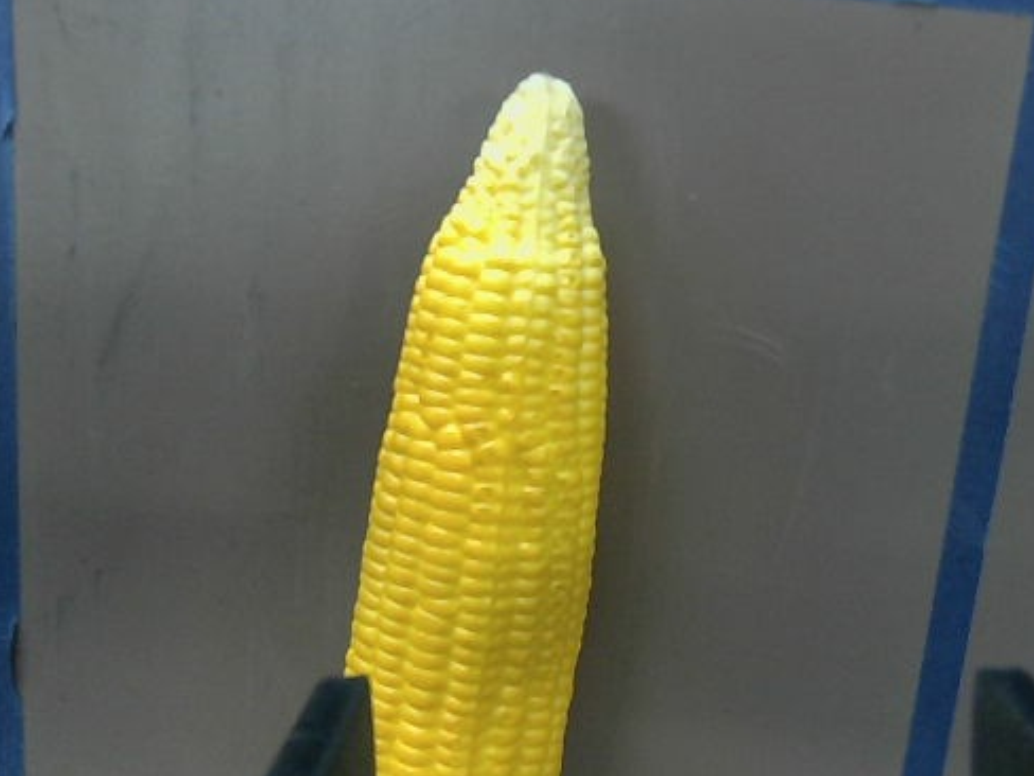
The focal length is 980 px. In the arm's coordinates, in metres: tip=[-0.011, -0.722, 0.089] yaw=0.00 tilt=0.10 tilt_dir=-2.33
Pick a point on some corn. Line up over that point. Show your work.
Corn: pixel (477, 556)
Spot straight below the gripper: (662, 525)
Gap right in the picture ≈ -0.037 m
Gap up in the picture ≈ 0.010 m (measured in the arm's xy plane; from this camera angle, the point appears below the landing spot)
Picture right, in the arm's axes = (cos(yaw), sin(yaw)) = (cos(0.00), sin(0.00)) = (1.000, 0.000)
Picture up, in the arm's axes = (-sin(yaw), cos(yaw)) = (0.000, 1.000)
Move = gap right × picture right + gap up × picture up = -0.037 × (1.000, 0.000) + 0.010 × (0.000, 1.000) = (-0.037, 0.010) m
Goal = tip + move = (-0.011, -0.722) + (-0.037, 0.010) = (-0.048, -0.712) m
Length of the move = √((-0.037)² + 0.010²) = 0.038 m
Already lined up (within 0.02 m)? 0.038 ≥ 0.02, so no
